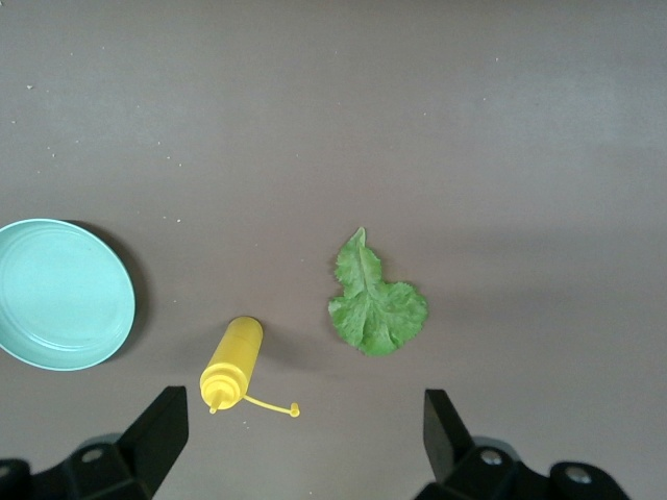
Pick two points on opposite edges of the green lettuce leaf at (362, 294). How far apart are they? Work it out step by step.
True size ≈ 13.9 cm
Edge pixels: (336, 265), (404, 342)
Apparent size = √((404 − 336)² + (342 − 265)²) = 103 px
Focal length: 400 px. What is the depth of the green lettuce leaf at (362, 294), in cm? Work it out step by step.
Distance from the camera = focal length × true size ÷ apparent size = 400 × 13.9 ÷ 103 = 54.0 cm
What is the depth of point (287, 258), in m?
0.52
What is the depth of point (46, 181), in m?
0.49
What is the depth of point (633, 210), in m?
0.52
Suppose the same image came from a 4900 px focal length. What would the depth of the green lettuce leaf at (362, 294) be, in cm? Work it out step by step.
Distance from the camera = focal length × true size ÷ apparent size = 4900 × 13.9 ÷ 103 = 661.3 cm
